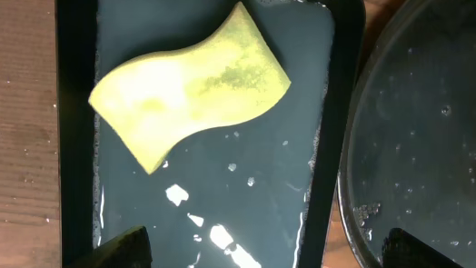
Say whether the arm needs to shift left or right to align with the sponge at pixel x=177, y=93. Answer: Left.
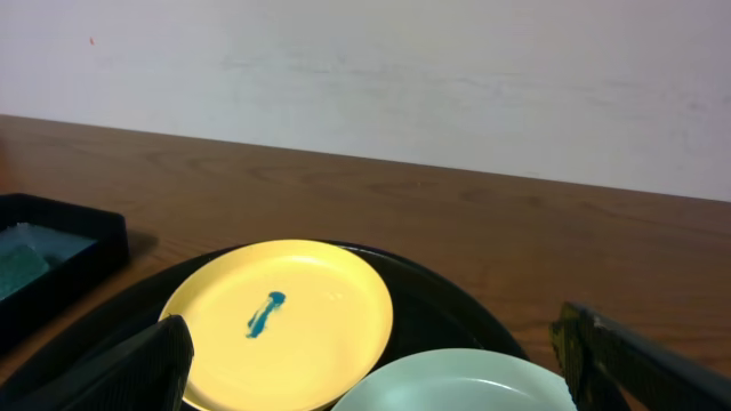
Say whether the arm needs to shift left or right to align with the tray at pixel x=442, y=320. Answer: Right.
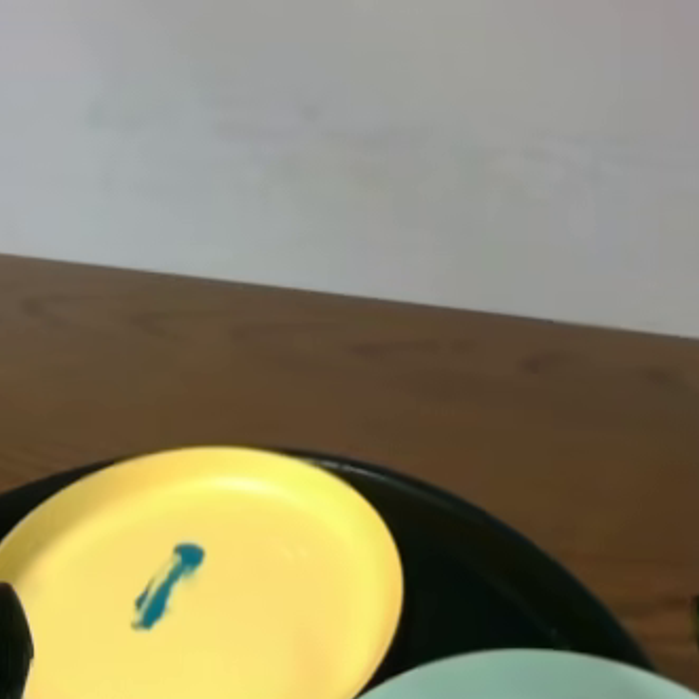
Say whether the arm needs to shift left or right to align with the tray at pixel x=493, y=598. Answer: Right.
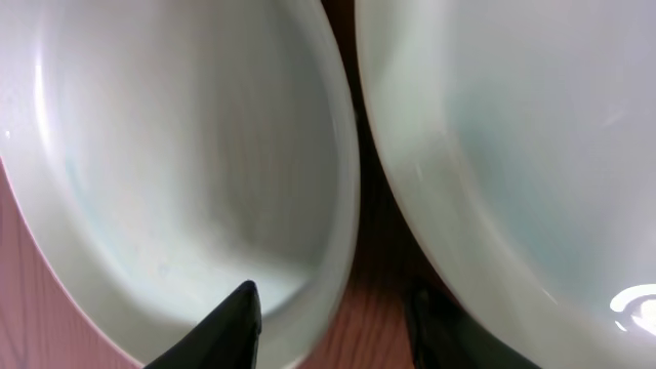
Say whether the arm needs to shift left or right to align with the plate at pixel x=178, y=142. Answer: Left.
